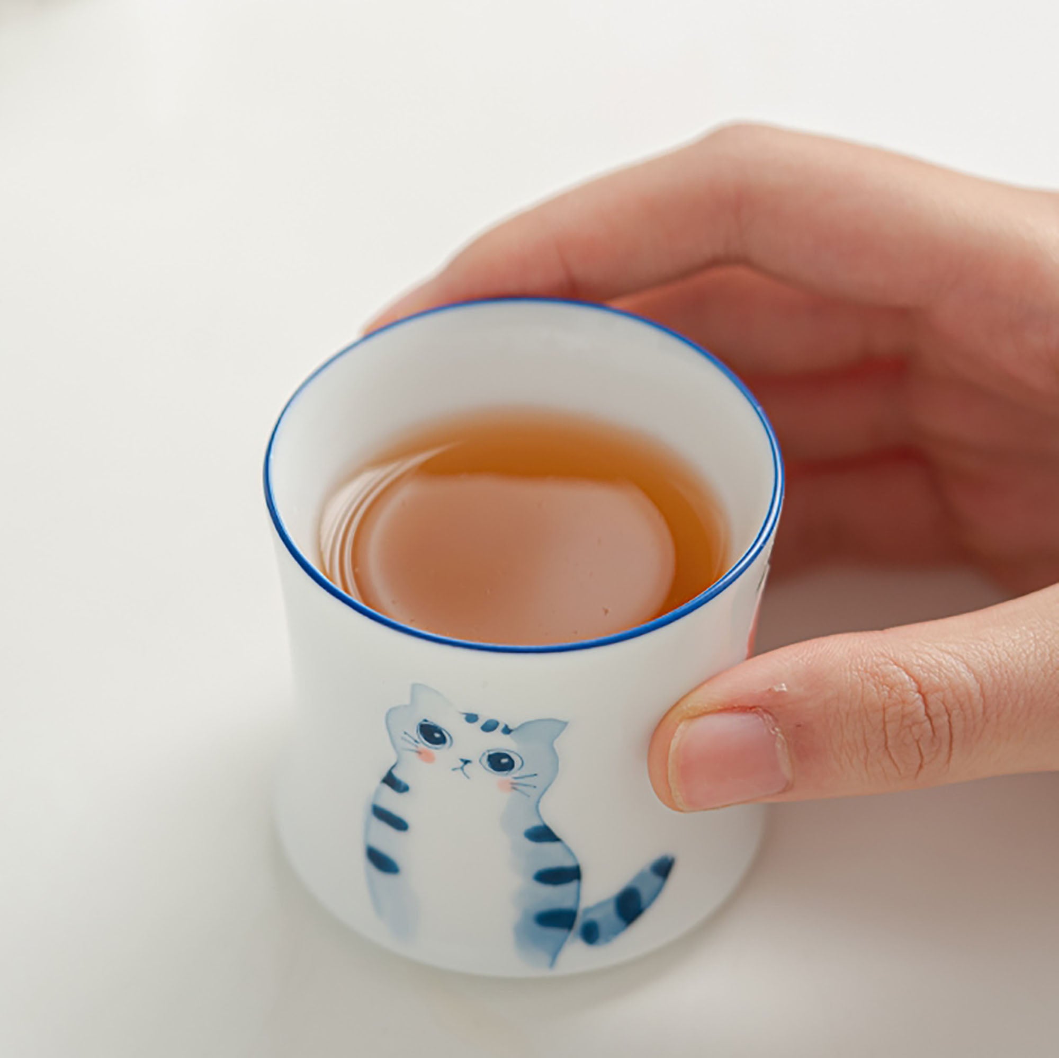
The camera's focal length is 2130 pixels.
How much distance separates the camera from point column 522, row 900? 0.280m
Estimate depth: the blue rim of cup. 0.247m
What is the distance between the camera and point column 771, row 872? 0.307m
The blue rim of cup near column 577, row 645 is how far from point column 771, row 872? 0.075m
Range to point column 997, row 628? 0.271m
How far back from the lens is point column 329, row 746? 0.278m
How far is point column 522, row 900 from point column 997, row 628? 0.071m
